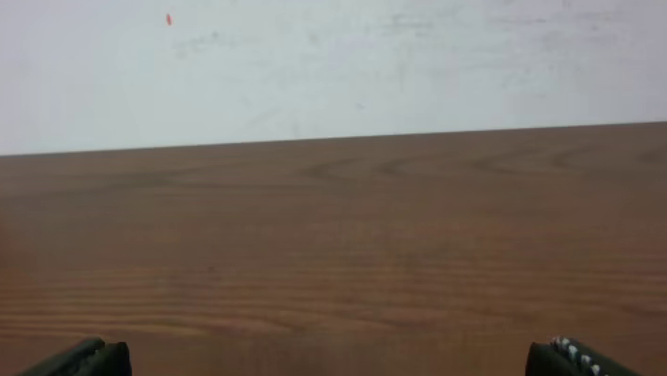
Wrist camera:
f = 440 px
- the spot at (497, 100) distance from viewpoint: 59.3 centimetres.
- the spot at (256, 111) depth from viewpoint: 60.8 centimetres.
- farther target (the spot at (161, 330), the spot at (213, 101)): The spot at (213, 101).
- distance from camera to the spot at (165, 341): 31.3 centimetres.
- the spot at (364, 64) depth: 57.6 centimetres.
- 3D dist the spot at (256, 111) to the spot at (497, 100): 32.3 centimetres.
